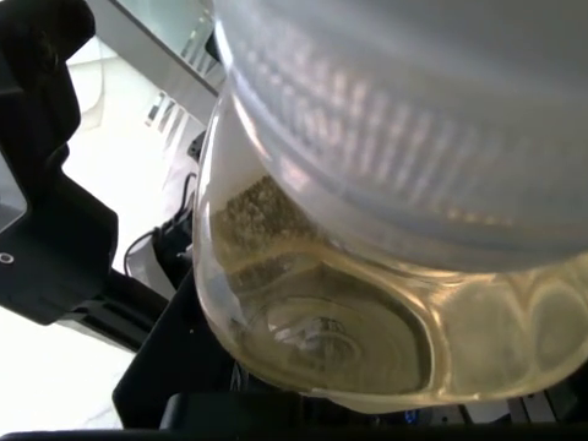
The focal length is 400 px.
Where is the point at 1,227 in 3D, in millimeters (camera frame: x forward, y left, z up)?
(227, 157, -4)

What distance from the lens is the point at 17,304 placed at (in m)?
0.263

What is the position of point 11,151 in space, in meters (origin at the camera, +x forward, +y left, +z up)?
(0.200, 0.134, 0.033)

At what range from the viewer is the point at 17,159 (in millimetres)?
205

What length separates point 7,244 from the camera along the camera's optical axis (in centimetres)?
24.0

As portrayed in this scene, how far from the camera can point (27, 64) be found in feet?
0.586

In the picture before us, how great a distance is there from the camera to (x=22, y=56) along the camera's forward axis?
17.6 cm

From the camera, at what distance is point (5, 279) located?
253mm

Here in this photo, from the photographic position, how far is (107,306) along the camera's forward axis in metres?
0.299

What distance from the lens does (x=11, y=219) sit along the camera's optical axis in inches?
8.92

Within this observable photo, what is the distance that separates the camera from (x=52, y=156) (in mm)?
224
